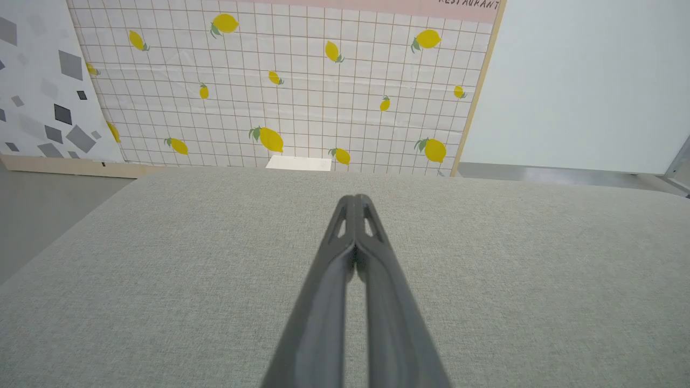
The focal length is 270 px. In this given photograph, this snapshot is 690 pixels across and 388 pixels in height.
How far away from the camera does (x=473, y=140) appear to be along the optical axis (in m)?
1.095

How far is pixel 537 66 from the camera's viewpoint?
93.8cm

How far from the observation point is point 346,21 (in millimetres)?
753

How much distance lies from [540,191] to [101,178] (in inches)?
57.59

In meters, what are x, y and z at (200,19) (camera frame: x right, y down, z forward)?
(-0.408, -0.477, 0.747)

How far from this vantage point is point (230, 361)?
194 mm

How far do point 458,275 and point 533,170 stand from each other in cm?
117.5

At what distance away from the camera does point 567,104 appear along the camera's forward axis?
1.007 metres

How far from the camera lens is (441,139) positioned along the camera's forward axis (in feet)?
3.053

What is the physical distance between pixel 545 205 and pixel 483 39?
607 mm

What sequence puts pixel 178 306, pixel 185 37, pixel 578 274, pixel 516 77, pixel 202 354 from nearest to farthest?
1. pixel 202 354
2. pixel 178 306
3. pixel 578 274
4. pixel 185 37
5. pixel 516 77

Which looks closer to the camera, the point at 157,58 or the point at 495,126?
the point at 157,58

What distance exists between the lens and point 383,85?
84.3 centimetres

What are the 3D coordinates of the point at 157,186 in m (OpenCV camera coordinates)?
(-0.294, 0.003, 0.415)

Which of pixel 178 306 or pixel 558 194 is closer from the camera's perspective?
pixel 178 306

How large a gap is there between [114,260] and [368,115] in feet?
2.528

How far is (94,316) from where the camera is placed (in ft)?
0.724

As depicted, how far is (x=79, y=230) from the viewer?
1.054ft

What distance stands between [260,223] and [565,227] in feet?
1.326

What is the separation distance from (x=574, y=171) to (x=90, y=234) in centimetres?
162.2

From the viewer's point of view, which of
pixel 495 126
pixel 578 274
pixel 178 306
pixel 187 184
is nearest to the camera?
pixel 178 306

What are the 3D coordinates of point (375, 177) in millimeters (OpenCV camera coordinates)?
(57, -12, 453)

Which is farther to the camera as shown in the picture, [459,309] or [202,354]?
[459,309]
